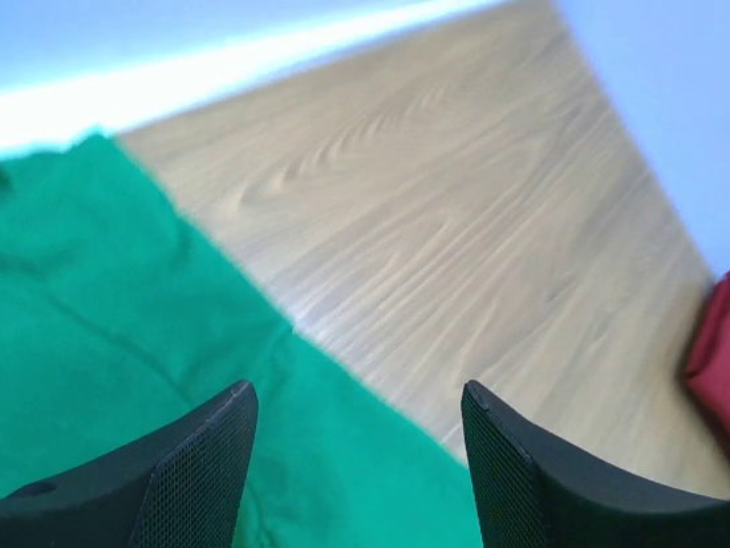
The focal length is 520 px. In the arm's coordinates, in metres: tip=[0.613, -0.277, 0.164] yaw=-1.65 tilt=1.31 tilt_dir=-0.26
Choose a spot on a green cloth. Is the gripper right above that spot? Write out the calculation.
Green cloth: pixel (101, 319)
Where the gripper would land: (217, 448)
Offset right in the picture: about -0.061 m
Offset up in the picture: about 0.051 m
Picture right, in the arm's axes = (cos(yaw), sin(yaw)) = (cos(-1.65), sin(-1.65)) = (-0.079, -0.997)
Picture up, in the arm's axes = (-sin(yaw), cos(yaw)) = (0.997, -0.079)
Move = offset right * picture right + offset up * picture up = -0.061 * (-0.079, -0.997) + 0.051 * (0.997, -0.079) = (0.056, 0.057) m
Goal = tip + move = (0.613, -0.277) + (0.056, 0.057) = (0.669, -0.220) m
Length of the move = sqrt(0.056^2 + 0.057^2) = 0.080 m
Lined up (within 0.02 m)? 0.080 >= 0.02, so no
